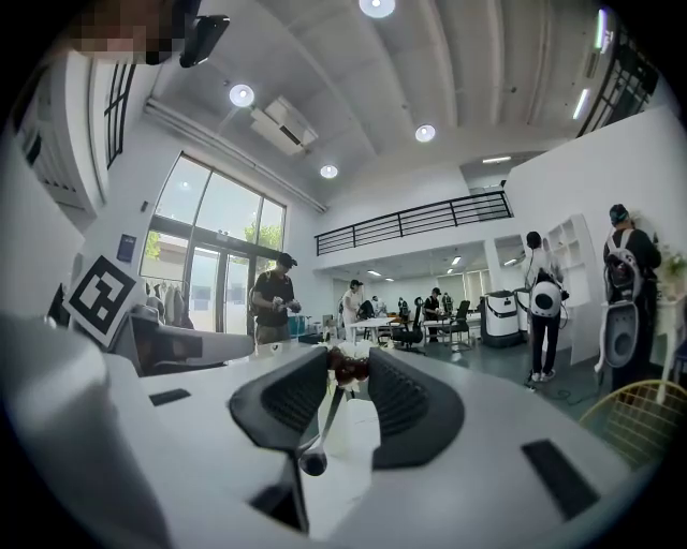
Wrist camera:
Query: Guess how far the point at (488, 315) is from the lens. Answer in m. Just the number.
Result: 2.429
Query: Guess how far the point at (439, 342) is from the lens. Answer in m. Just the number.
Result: 3.338
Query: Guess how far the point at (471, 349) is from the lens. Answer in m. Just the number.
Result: 2.474
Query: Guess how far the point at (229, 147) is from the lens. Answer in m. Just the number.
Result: 2.811
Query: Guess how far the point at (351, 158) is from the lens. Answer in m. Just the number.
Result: 4.724
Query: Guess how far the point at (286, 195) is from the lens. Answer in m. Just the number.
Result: 4.798
